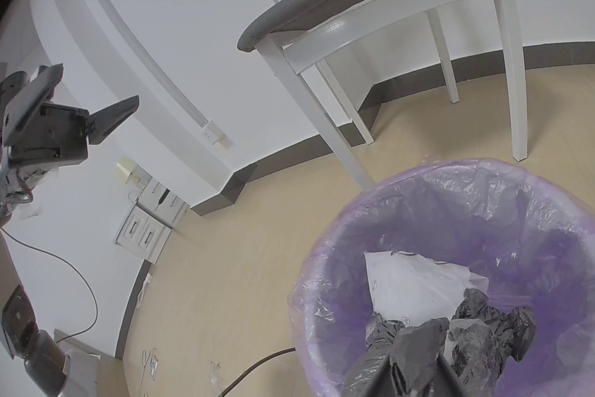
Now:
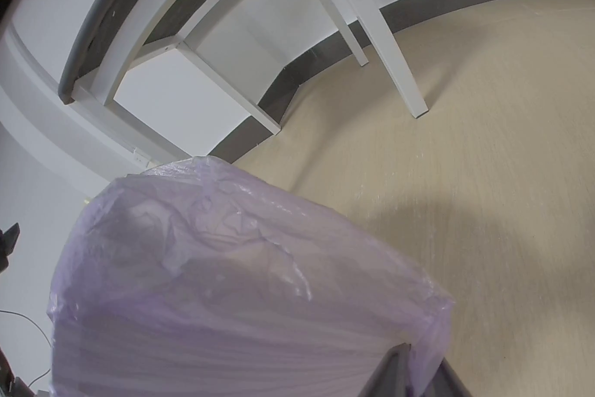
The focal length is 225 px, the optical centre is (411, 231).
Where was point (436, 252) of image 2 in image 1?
hidden
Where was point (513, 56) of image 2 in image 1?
[582, 125]
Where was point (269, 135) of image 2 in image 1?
[361, 143]
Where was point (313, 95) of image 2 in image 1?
[403, 116]
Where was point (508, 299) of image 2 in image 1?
hidden
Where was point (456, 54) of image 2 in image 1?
[539, 114]
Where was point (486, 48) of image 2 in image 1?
[561, 114]
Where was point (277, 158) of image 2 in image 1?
[377, 165]
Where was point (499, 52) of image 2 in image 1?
[571, 120]
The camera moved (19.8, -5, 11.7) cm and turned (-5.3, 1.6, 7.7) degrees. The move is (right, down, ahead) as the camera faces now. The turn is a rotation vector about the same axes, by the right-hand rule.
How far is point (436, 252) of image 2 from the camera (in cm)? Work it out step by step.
In image 1: hidden, so can't triangulate
Depth by eye ≈ 24.5 cm
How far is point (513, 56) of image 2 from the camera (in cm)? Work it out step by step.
In image 1: (582, 125)
Lens distortion: too large to triangulate
Depth by eye ≈ 32.5 cm
